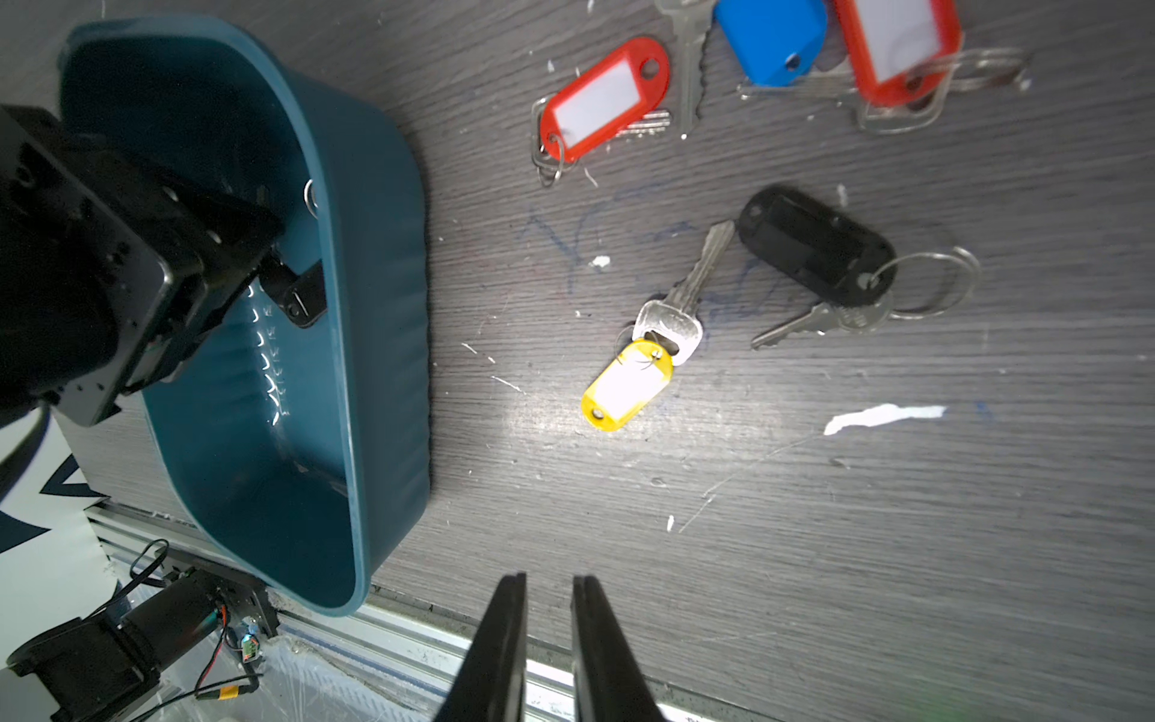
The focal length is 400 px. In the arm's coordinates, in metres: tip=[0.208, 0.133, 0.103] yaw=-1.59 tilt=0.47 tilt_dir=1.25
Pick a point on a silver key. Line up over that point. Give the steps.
Silver key: pixel (668, 317)
Spot straight below the gripper: (658, 419)
Offset right in the image ≈ 0.001 m
Offset up in the image ≈ 0.043 m
Image right, in the arm's axes = (cos(yaw), sin(yaw)) = (cos(-1.59), sin(-1.59)) = (-0.019, -1.000)
Image up, in the arm's axes = (-sin(yaw), cos(yaw)) = (1.000, -0.019)
Move = offset right × image right + offset up × image up = 0.001 × (-0.019, -1.000) + 0.043 × (1.000, -0.019) = (0.043, -0.002) m
Goal = tip + move = (0.208, 0.133) + (0.043, -0.002) = (0.251, 0.131) m
Length of the move = √(0.043² + (-0.002)²) = 0.043 m
Lined up before the move (within 0.02 m)? 0.043 ≥ 0.02, so no
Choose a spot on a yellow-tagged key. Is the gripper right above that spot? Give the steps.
Yellow-tagged key: pixel (635, 377)
Spot straight below the gripper: (658, 419)
Offset right in the image ≈ -0.009 m
Offset up in the image ≈ 0.019 m
Image right, in the arm's axes = (cos(yaw), sin(yaw)) = (cos(-1.59), sin(-1.59)) = (-0.019, -1.000)
Image up, in the arm's axes = (-sin(yaw), cos(yaw)) = (1.000, -0.019)
Move = offset right × image right + offset up × image up = -0.009 × (-0.019, -1.000) + 0.019 × (1.000, -0.019) = (0.019, 0.009) m
Goal = tip + move = (0.208, 0.133) + (0.019, 0.009) = (0.227, 0.142) m
Length of the move = √(0.019² + 0.009²) = 0.021 m
Lined up (within 0.02 m)? 0.021 ≥ 0.02, so no
